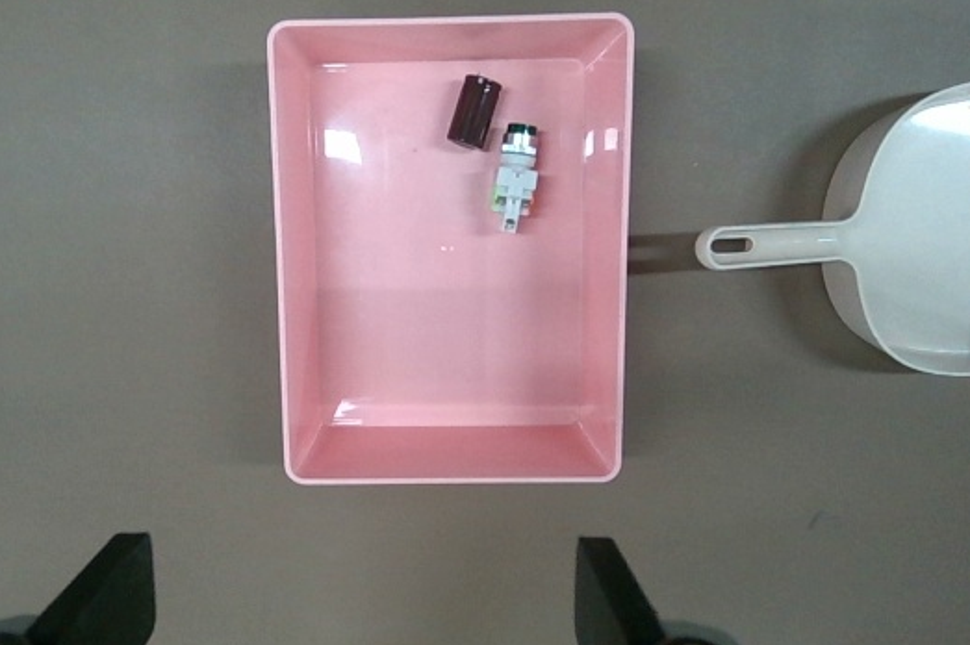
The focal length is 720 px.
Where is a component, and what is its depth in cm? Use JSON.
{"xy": [518, 171], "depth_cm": 54.4}
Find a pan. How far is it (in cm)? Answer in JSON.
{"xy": [906, 249], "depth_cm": 58.1}
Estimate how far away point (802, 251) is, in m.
0.514
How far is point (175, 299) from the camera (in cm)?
60.0
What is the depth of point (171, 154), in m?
0.582
